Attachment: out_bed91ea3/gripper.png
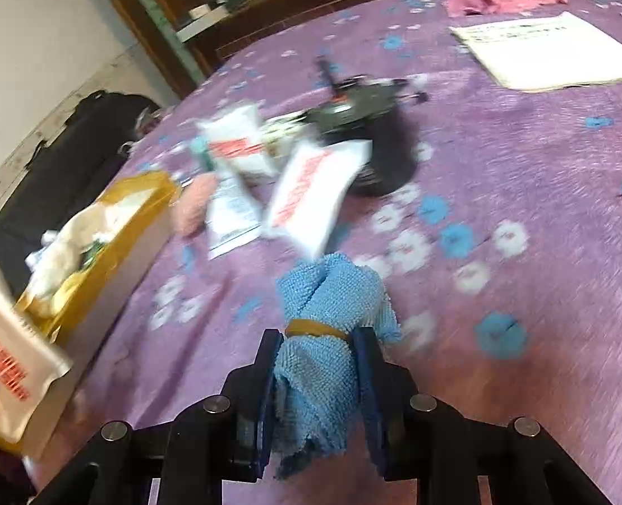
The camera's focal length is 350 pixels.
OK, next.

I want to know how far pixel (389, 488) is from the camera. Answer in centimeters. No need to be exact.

Depth: 11 cm.

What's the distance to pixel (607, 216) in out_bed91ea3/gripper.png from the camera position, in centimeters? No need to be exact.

I'd estimate 13 cm.

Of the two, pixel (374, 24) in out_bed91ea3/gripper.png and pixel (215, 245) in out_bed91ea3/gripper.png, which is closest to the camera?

That's pixel (215, 245) in out_bed91ea3/gripper.png.

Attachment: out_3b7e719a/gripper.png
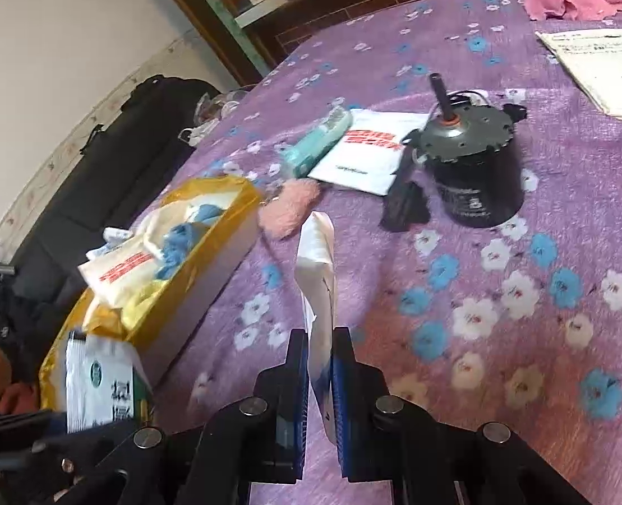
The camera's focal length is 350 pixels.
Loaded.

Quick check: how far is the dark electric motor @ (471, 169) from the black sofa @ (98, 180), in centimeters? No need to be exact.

Somewhere around 135 cm.

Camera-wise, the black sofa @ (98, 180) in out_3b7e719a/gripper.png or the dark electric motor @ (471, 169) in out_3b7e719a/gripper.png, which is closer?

It's the dark electric motor.

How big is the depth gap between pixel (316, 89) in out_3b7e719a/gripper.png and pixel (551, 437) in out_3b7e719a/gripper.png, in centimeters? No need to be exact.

Pixel (316, 89) in out_3b7e719a/gripper.png is 36 cm farther back.

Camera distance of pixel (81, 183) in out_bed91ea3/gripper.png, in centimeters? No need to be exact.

Pixel (81, 183) in out_bed91ea3/gripper.png sits about 112 cm away.

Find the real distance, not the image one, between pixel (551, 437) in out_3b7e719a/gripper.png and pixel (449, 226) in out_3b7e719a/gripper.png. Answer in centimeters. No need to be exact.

Around 14 cm.

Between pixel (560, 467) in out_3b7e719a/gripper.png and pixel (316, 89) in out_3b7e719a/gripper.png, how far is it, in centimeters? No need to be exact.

Close to 50 cm.

